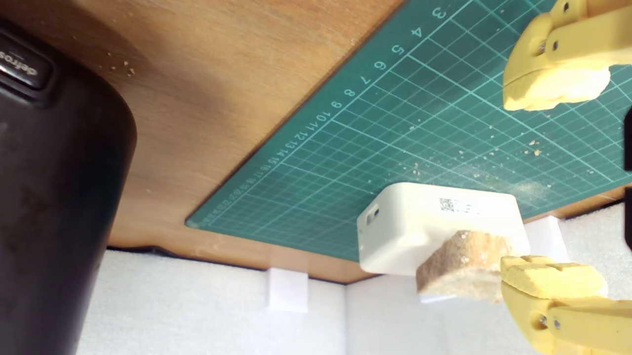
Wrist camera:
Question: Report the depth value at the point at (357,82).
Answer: The point at (357,82) sits about 0.247 m away.

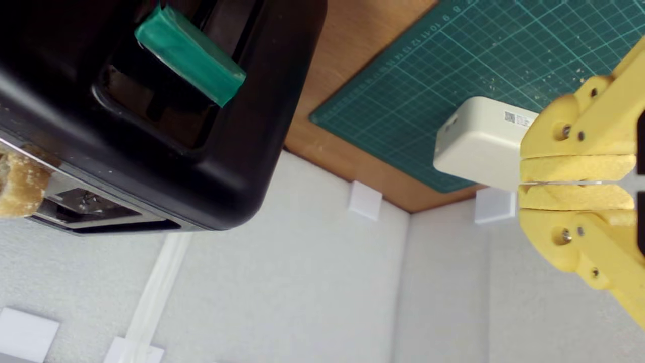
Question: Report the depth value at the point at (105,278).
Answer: The point at (105,278) sits about 0.569 m away.

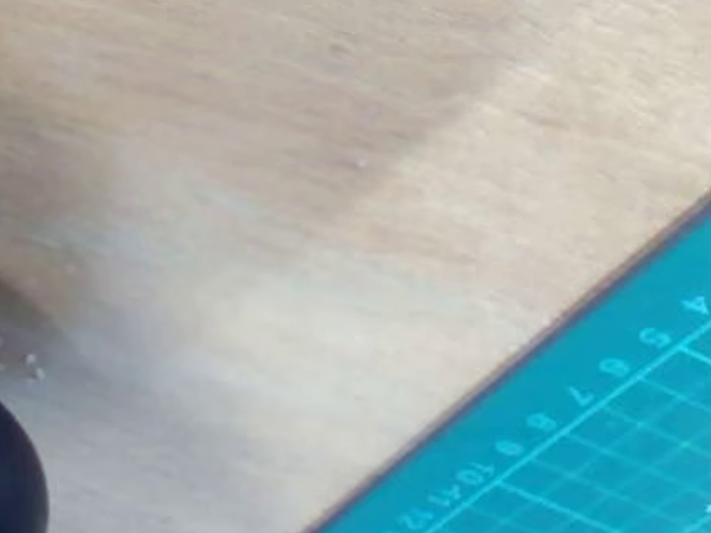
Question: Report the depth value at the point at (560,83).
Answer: The point at (560,83) sits about 0.287 m away.

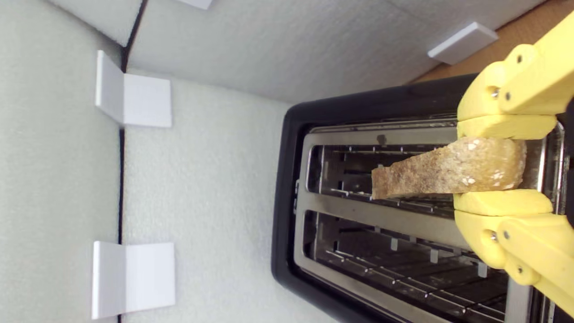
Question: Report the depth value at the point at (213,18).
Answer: The point at (213,18) sits about 0.420 m away.

